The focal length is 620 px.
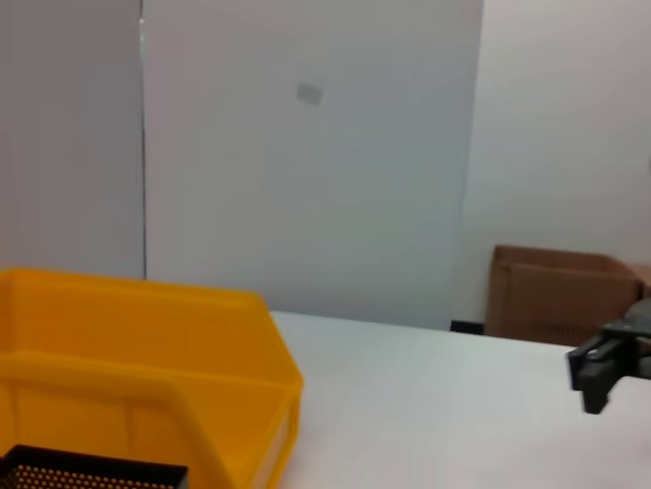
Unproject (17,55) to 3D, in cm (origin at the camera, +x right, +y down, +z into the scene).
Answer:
(-24.9, -15.9, 51.8)

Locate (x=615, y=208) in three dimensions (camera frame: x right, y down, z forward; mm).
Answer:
(1180, -156, 2482)

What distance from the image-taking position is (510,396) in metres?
0.555

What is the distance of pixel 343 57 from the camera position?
29.46 inches

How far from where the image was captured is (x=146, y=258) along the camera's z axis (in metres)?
0.797

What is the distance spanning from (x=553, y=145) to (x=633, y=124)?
0.966 feet

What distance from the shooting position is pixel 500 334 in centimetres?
256.6

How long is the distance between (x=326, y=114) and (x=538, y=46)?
1702mm

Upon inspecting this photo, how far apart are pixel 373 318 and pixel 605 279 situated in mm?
2007

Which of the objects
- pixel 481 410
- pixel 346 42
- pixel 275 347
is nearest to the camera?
pixel 275 347

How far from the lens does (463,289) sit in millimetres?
2514

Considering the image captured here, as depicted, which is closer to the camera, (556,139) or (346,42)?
(346,42)

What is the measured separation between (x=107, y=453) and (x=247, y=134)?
517mm

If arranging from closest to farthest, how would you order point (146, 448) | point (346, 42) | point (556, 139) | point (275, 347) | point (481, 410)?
point (146, 448), point (275, 347), point (481, 410), point (346, 42), point (556, 139)

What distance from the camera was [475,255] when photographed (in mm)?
2514

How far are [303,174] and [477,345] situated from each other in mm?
294

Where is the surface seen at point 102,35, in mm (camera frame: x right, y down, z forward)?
(-224, -220, 648)

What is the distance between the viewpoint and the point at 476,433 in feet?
1.605

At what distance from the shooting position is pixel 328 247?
2.614ft

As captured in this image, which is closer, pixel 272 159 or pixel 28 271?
pixel 28 271

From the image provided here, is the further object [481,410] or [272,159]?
[272,159]

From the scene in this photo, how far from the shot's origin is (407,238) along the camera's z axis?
0.795 m

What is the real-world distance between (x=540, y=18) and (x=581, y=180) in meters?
0.657
